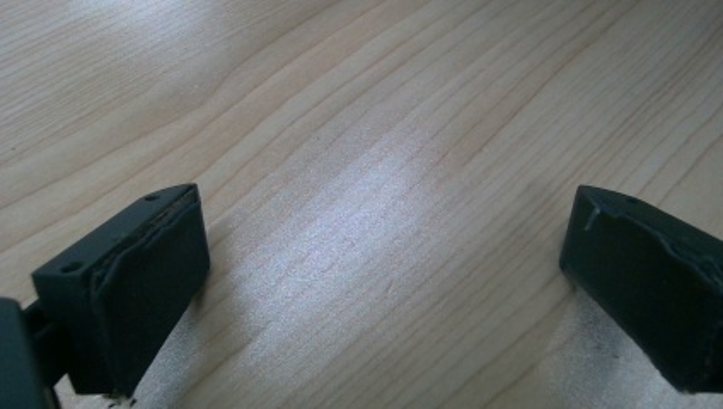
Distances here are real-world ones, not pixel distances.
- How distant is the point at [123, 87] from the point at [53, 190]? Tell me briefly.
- About 38 mm.
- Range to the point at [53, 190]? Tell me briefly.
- Roughly 105 mm from the viewpoint.
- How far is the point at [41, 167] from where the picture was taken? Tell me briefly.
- Estimated at 107 mm.
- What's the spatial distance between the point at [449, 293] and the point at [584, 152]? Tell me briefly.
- Best guess: 62 mm.
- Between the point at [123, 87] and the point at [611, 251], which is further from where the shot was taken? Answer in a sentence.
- My answer is the point at [123, 87].
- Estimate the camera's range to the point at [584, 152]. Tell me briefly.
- Approximately 113 mm.
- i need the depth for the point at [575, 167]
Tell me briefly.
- Looks like 111 mm.
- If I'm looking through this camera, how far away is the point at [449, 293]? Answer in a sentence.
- It's 96 mm away.
